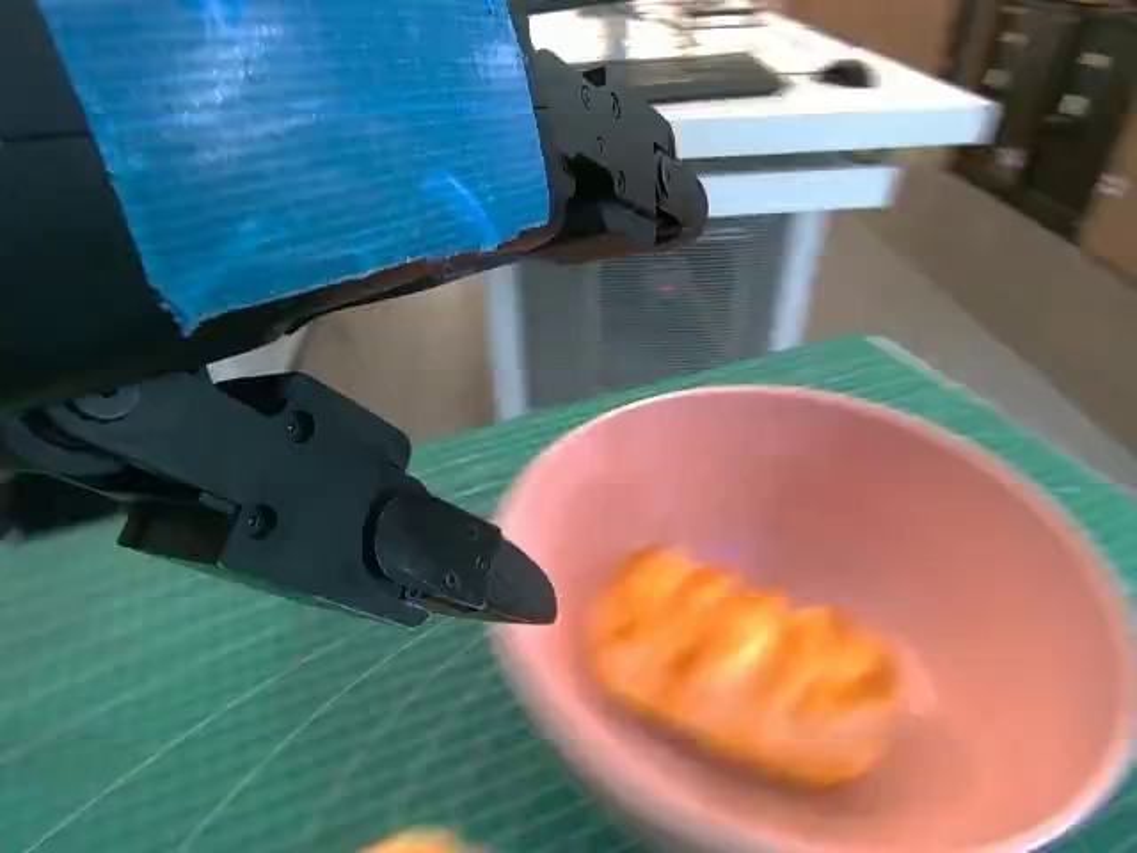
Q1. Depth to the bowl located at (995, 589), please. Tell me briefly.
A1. Roughly 0.243 m from the viewpoint.

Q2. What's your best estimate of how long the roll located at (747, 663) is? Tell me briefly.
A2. It's 0.105 m long.

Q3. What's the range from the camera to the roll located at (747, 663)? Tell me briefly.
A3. About 0.231 m from the camera.

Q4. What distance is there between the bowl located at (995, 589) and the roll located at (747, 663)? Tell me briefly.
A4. Roughly 0.094 m.

